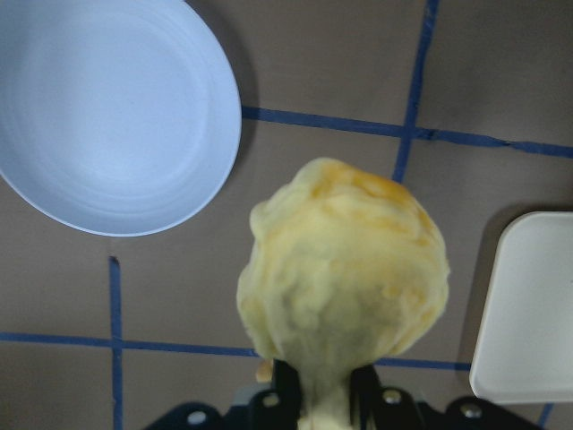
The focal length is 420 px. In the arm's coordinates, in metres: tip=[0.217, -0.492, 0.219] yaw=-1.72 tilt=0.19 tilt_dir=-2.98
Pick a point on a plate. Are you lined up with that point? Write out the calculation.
Plate: at (522, 365)
Where the gripper would land: (318, 364)
Gap right in the image ≈ 0.254 m
Gap up in the image ≈ -0.190 m
Image right, in the arm's axes = (cos(yaw), sin(yaw)) = (cos(-1.72), sin(-1.72)) = (-0.149, -0.989)
Image up, in the arm's axes = (-sin(yaw), cos(yaw)) = (0.989, -0.149)
Move = gap right × image right + gap up × image up = 0.254 × (-0.149, -0.989) + (-0.190) × (0.989, -0.149) = (-0.226, -0.223) m
Goal = tip + move = (0.217, -0.492) + (-0.226, -0.223) = (-0.009, -0.715) m
Length of the move = √((-0.226)² + (-0.223)²) = 0.317 m
Lined up (within 0.02 m)? 0.317 ≥ 0.02, so no
